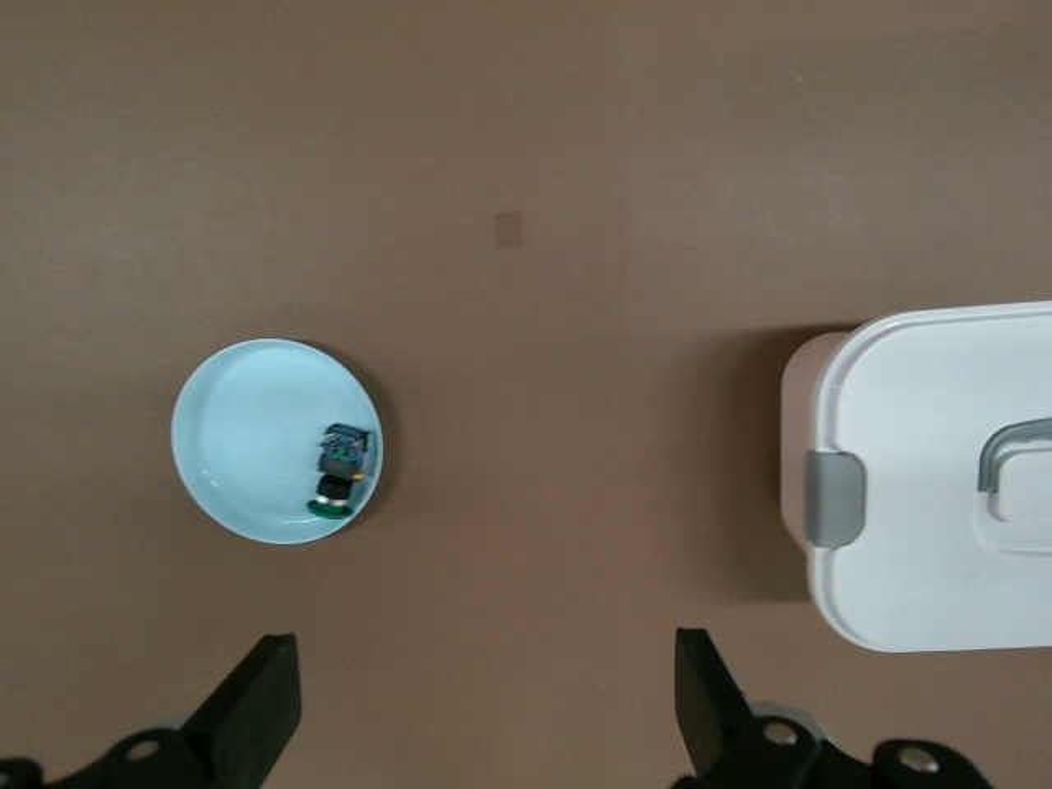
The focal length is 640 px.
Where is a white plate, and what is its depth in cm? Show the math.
Location: (257, 406)
Endpoints: (171, 441), (382, 441)
Apparent size = 382 - 171 = 211 px
Actual size ~ 18.4 cm
Distance = focal length * actual size / apparent size = 640 * 18.4 / 211 = 55.8 cm
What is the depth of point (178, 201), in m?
0.54
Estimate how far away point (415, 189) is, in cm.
53.1
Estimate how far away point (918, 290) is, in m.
0.54
